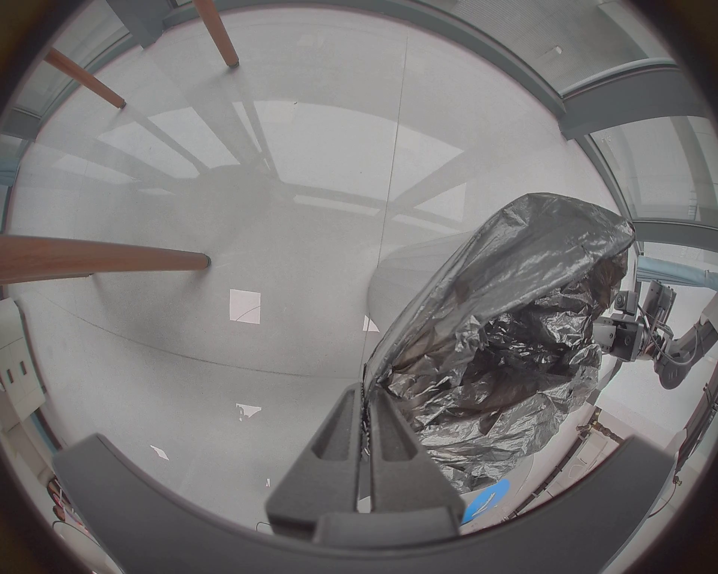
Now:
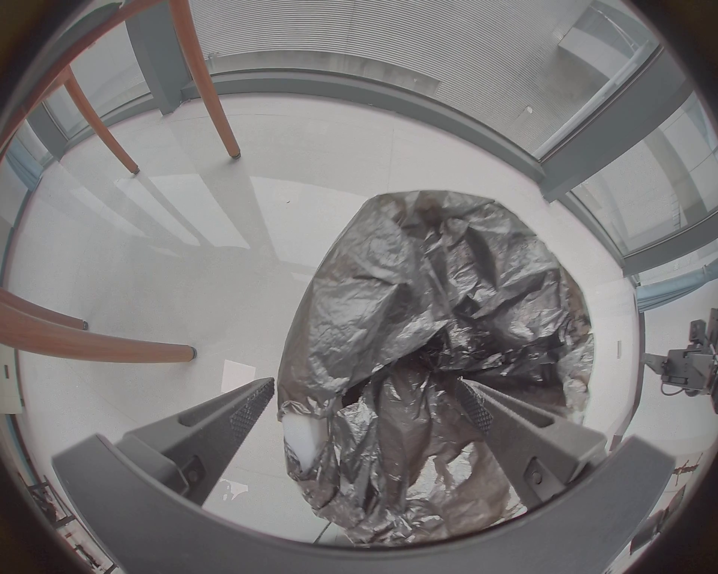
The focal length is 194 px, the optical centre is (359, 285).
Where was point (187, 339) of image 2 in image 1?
[199, 255]
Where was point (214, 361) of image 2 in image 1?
[228, 271]
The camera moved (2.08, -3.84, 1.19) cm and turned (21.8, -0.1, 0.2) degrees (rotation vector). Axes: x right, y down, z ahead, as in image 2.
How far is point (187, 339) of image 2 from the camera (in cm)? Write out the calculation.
Match in image 1: (199, 255)
Lens distortion: too large to triangulate
Estimated depth: about 25.0 cm
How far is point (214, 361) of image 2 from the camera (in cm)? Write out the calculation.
Match in image 1: (228, 271)
Lens distortion: too large to triangulate
Estimated depth: about 25.3 cm
